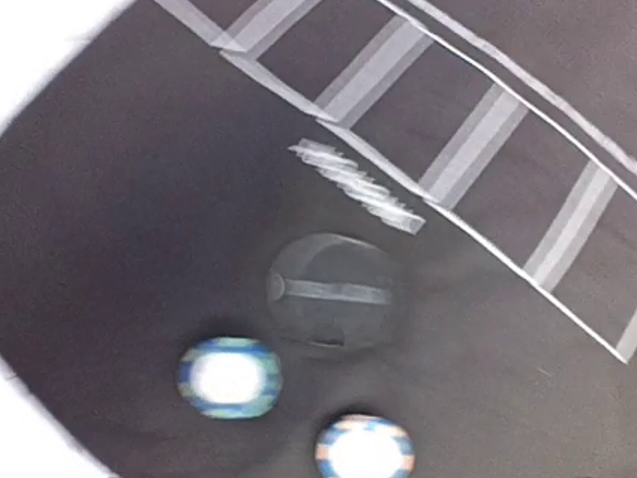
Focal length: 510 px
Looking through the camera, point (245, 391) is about twenty-five centimetres away.
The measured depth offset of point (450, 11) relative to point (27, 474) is five centimetres.
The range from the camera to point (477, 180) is twenty-nine centimetres.
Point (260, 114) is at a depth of thirty centimetres.
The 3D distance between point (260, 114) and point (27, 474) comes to twenty-seven centimetres.
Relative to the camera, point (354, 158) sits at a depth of twenty-nine centimetres.
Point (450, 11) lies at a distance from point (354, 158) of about thirteen centimetres.
